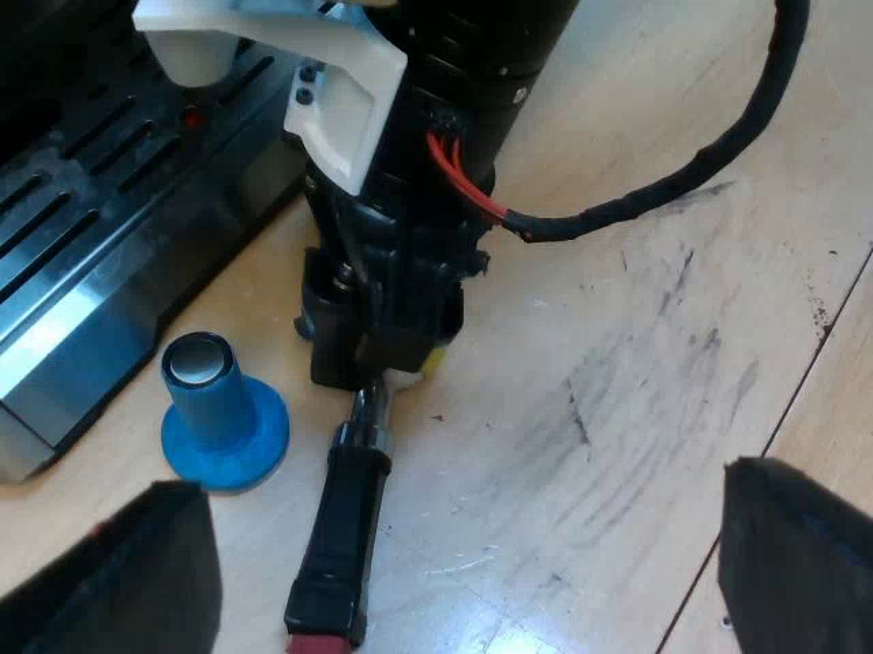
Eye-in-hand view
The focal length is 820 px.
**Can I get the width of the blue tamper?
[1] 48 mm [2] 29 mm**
1

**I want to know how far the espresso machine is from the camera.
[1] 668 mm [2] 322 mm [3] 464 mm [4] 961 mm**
2

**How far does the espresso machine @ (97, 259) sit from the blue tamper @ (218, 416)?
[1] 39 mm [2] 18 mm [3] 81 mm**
3

